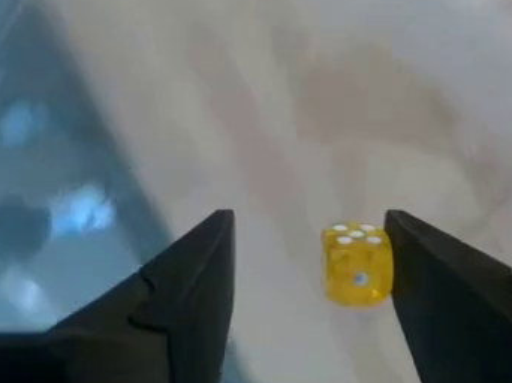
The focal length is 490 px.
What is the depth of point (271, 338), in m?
0.330
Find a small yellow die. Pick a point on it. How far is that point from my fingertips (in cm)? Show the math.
Where the fingertips would meet: pixel (318, 232), depth ≈ 10.9 cm
Small yellow die: pixel (358, 265), depth ≈ 9.8 cm
Forward = object depth - fingertip depth = 9.8 - 10.9 = -1.1 cm
Right of the fingertips ≈ 0.7 cm
Down from the fingertips ≈ 0.5 cm
Straight-line distance = sqrt(forward^2 + right^2 + down^2) = sqrt((-1.1)^2 + 0.7^2 + 0.5^2) = 1.4 cm
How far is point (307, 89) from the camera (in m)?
0.297
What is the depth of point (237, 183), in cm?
31.6
